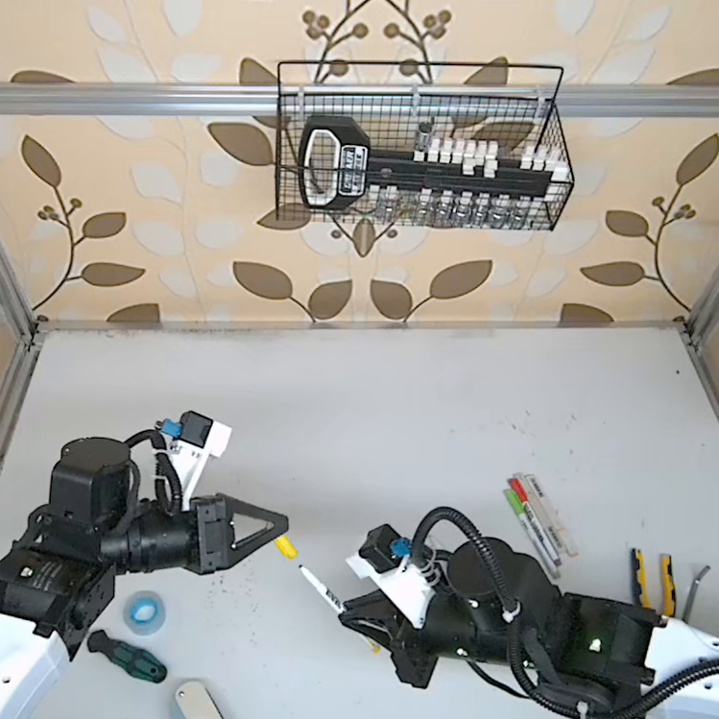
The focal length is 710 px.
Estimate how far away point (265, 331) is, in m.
1.246
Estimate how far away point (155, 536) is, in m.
0.622
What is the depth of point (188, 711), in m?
0.799
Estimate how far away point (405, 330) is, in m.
1.250
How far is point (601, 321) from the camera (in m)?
1.264
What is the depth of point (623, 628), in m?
0.548
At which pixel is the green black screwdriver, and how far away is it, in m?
(140, 662), 0.847 m
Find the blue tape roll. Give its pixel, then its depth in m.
(144, 611), 0.911 m
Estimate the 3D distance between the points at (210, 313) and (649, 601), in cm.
82.9
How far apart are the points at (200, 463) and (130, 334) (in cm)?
65.1
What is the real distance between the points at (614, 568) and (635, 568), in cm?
2.5
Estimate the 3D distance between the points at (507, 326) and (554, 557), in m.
0.458
